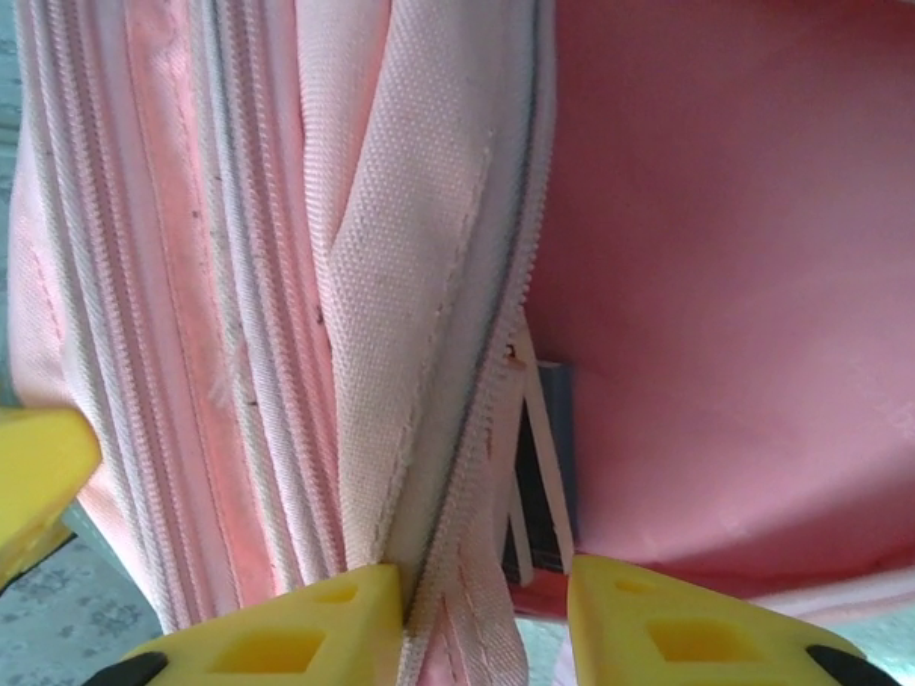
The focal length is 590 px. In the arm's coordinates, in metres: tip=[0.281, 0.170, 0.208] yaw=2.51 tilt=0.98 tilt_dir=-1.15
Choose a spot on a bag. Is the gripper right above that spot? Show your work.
Bag: pixel (280, 204)
Where the gripper would land: (484, 586)
Error right in the image ≈ -0.027 m
Error up in the image ≈ 0.064 m
Image right, in the arm's axes = (cos(yaw), sin(yaw)) = (cos(2.51), sin(2.51)) = (-0.807, 0.590)
Image up, in the arm's axes = (-sin(yaw), cos(yaw)) = (-0.590, -0.807)
Move = error right × image right + error up × image up = -0.027 × (-0.807, 0.590) + 0.064 × (-0.590, -0.807) = (-0.016, -0.068) m
New position = tip + move = (0.281, 0.170) + (-0.016, -0.068) = (0.265, 0.102) m
Distance to move = √((-0.016)² + (-0.068)²) = 0.070 m
Lined up (within 0.02 m)? 0.070 ≥ 0.02, so no
